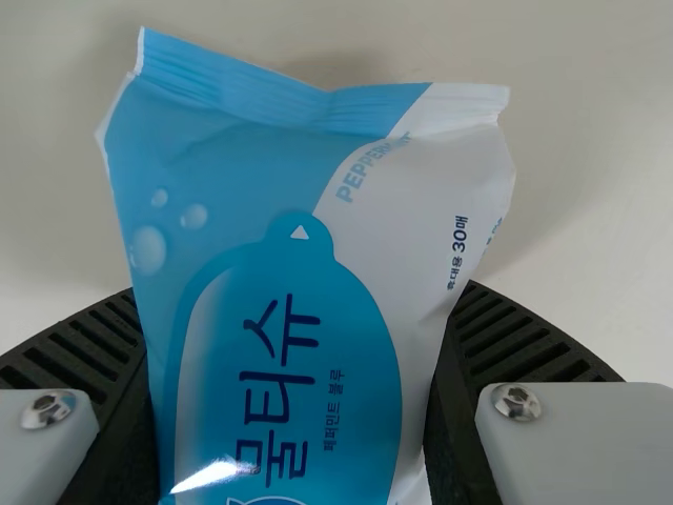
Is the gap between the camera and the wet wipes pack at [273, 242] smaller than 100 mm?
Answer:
Yes.
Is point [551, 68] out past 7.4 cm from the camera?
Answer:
Yes.
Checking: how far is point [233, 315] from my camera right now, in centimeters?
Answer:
Somewhere near 7 cm.
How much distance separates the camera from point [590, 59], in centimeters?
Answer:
Around 12 cm.
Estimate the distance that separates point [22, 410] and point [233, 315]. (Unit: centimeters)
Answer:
Straight line: 3 cm.
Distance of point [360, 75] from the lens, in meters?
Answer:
Close to 0.12 m.
